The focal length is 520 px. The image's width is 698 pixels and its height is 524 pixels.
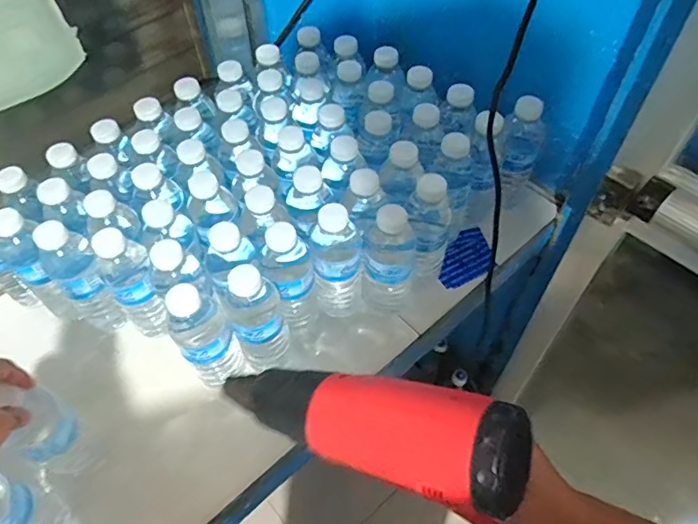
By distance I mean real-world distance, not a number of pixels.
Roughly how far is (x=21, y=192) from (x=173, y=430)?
325mm

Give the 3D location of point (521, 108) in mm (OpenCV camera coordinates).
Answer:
(204, -182, 621)

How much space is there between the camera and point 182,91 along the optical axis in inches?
26.20

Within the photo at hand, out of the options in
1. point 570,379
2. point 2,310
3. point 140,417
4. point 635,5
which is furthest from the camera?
point 570,379

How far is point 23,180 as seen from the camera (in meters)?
0.579

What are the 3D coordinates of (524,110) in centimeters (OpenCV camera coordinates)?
(20.7, -17.9, 62.0)

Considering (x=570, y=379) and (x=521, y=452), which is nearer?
(x=521, y=452)

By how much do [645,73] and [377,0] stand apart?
16.39 inches

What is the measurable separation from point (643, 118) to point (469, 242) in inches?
28.14

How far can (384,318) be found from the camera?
652mm

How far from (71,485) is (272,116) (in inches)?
18.33

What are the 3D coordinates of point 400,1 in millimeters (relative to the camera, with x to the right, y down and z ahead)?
(76, -388, 776)

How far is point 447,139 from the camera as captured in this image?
1.961 ft

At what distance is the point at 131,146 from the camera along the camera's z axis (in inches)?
24.06

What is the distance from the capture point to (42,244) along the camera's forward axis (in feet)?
1.741

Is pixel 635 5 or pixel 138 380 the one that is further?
pixel 138 380

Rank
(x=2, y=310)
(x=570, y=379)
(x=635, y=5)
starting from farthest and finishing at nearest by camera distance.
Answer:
(x=570, y=379)
(x=2, y=310)
(x=635, y=5)

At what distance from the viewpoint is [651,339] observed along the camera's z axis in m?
1.605

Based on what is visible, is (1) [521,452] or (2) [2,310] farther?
(2) [2,310]

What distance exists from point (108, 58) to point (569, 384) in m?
1.485

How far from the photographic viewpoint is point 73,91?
0.665m

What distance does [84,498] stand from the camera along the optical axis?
0.536m

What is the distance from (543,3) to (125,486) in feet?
2.383
